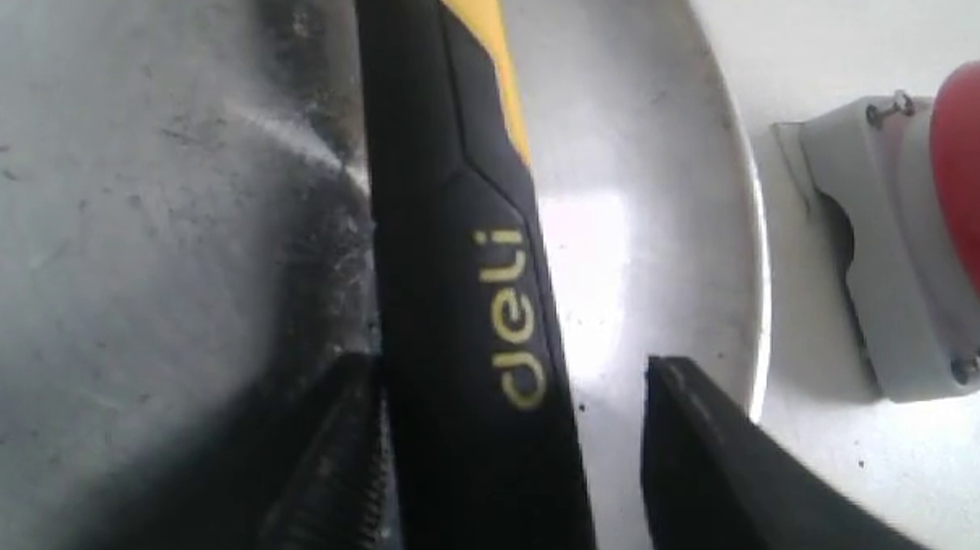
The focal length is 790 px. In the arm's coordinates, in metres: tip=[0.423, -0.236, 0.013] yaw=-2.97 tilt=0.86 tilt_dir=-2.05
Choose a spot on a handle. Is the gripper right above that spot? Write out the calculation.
Handle: pixel (497, 523)
Spot straight below the gripper: (525, 412)
Gap right in the image ≈ -0.008 m
Gap up in the image ≈ -0.014 m
Image right, in the arm's axes = (cos(yaw), sin(yaw)) = (cos(-2.97), sin(-2.97)) = (-0.985, -0.171)
Image up, in the arm's axes = (-sin(yaw), cos(yaw)) = (0.171, -0.985)
Move = gap right × image right + gap up × image up = -0.008 × (-0.985, -0.171) + (-0.014) × (0.171, -0.985) = (0.005, 0.015) m
New position = tip + move = (0.423, -0.236) + (0.005, 0.015) = (0.428, -0.221) m
Distance to move = √(0.005² + 0.015²) = 0.016 m
Lined up (within 0.02 m)? 0.016 < 0.02, so yes
